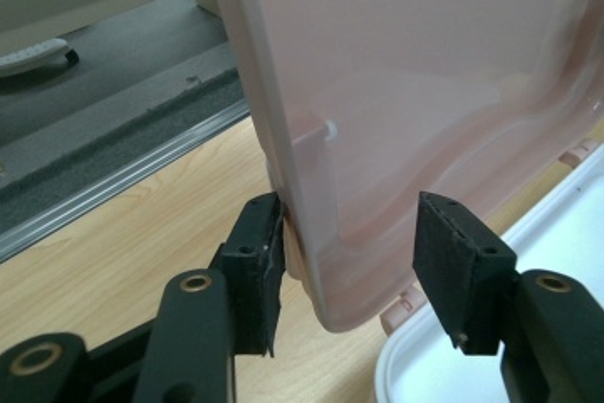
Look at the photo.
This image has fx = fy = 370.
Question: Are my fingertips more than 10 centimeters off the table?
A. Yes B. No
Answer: A. Yes

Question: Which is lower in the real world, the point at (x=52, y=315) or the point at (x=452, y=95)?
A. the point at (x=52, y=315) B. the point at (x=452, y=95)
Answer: A. the point at (x=52, y=315)

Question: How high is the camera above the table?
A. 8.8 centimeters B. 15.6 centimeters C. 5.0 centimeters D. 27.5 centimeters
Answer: D. 27.5 centimeters

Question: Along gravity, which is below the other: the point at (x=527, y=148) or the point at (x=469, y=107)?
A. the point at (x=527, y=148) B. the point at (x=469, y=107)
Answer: A. the point at (x=527, y=148)

